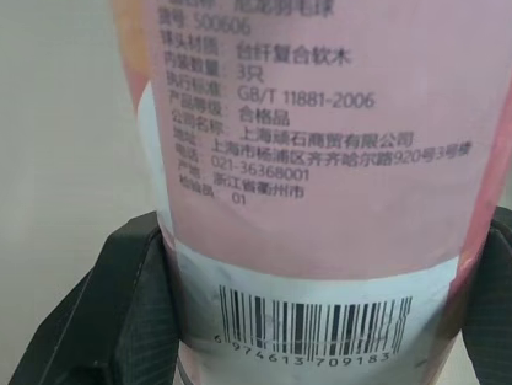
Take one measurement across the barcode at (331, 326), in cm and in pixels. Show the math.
Real span ~ 2.6 cm
Endpoints: (222, 321), (403, 330)
Span in the image = sqrt((403 - 222)**2 + (330 - 321)**2) = 181 px
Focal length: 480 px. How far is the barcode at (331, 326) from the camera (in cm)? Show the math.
Distance = focal length * real span / span in the image = 480 * 2.6 / 181 = 6.9 cm
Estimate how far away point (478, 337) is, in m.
0.077
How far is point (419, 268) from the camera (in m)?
0.062
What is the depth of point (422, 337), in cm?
7.0
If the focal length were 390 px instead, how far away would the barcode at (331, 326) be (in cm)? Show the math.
Distance = focal length * real span / span in the image = 390 * 2.6 / 181 = 5.6 cm
